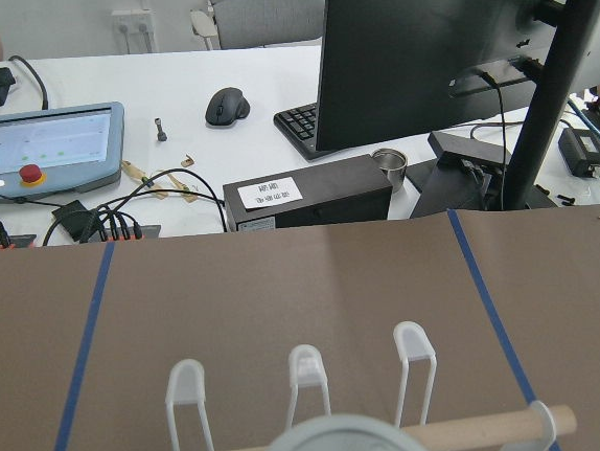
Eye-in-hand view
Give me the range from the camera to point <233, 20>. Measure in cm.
164.3
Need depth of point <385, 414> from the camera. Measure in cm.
41.1
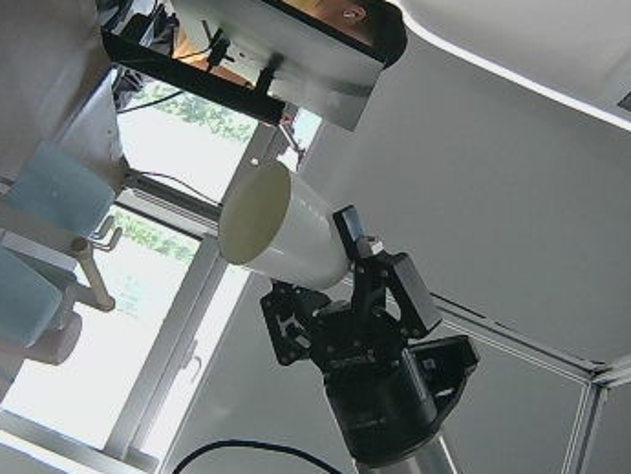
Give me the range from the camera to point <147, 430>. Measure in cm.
271.5
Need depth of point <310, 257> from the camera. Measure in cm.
67.1
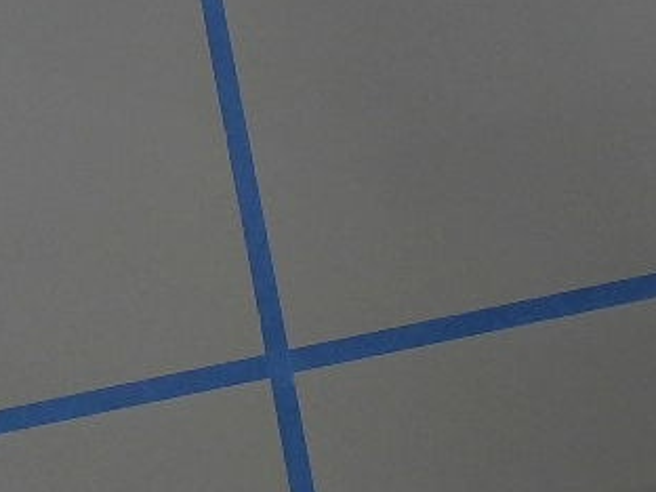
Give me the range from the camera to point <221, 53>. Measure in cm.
43.7
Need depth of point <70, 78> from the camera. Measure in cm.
44.1
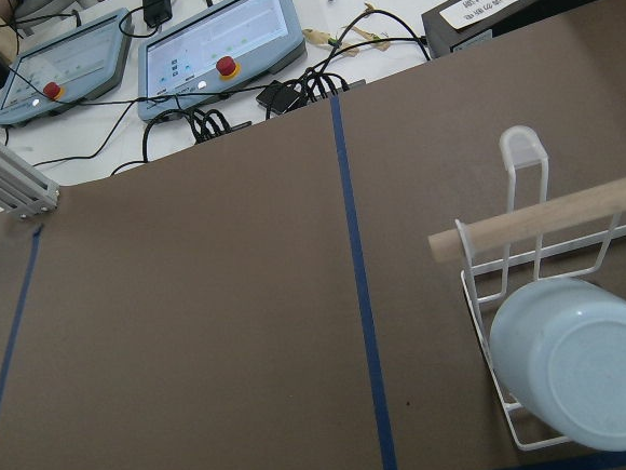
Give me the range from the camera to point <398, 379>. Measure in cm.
37.9
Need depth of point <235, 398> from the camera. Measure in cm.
42.1
